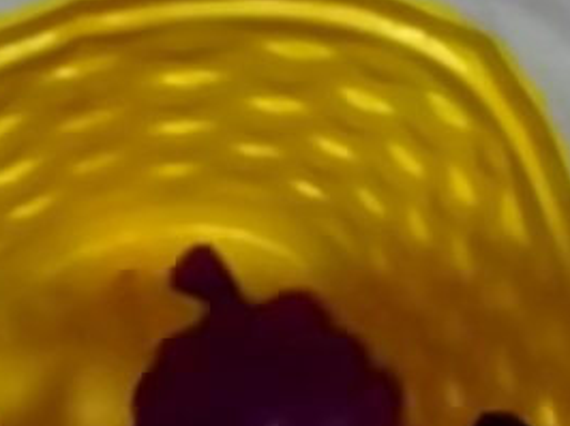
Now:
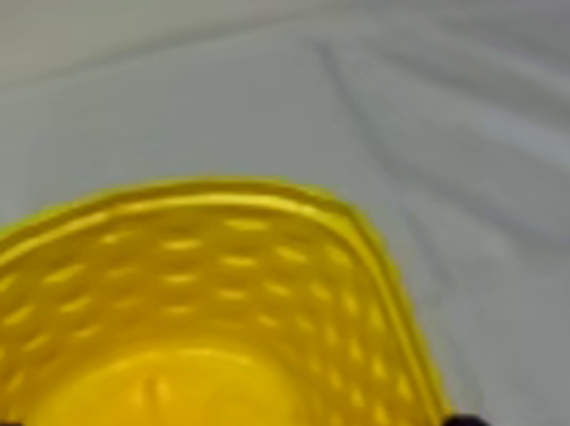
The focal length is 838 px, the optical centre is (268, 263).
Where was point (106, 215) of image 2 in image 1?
[60, 34]
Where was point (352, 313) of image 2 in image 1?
[462, 199]
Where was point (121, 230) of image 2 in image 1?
[85, 57]
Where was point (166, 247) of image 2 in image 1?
[159, 82]
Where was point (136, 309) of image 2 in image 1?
[107, 172]
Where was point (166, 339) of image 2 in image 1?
[151, 209]
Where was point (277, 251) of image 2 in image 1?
[343, 93]
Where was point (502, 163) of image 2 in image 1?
out of view
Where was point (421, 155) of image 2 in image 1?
out of view
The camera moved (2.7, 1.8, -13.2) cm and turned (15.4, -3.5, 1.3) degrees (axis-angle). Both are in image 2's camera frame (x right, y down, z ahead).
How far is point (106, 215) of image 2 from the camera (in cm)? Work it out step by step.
In image 1: (60, 34)
Lens distortion: too large to triangulate
Estimated depth ≈ 31.2 cm
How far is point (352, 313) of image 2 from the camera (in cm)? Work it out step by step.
In image 1: (462, 199)
Lens distortion: small
Without the rotation = (462, 199) rotated by (-15.4, 3.5, -1.3) degrees = (522, 422)
Parallax in x = 522 − 352 = 170 px
Pixels from centre = 522 − 268 = 254 px
Depth = (focal length × move right − pixels from centre × move ahead) ÷ parallax = (838 × 2.7 − 254 × (-13.2)) ÷ 170 = (2262.6 − (-3352.8)) ÷ 170 = 5615.4 ÷ 170 = 33.0 cm
